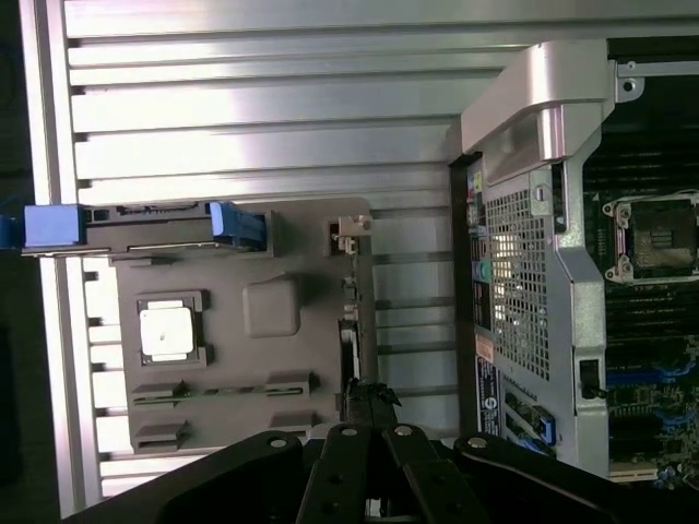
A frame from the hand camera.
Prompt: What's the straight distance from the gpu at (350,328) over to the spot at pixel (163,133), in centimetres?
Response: ~23.8 cm

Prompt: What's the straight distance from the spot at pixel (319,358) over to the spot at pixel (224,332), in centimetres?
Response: ~8.5 cm

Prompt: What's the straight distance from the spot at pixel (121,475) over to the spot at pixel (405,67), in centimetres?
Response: ~43.8 cm

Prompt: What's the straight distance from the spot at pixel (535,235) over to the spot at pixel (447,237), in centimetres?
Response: ~13.4 cm

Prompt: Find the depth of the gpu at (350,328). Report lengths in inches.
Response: It's about 11.8 in away.

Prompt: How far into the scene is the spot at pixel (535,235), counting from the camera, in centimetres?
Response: Its depth is about 24.6 cm.

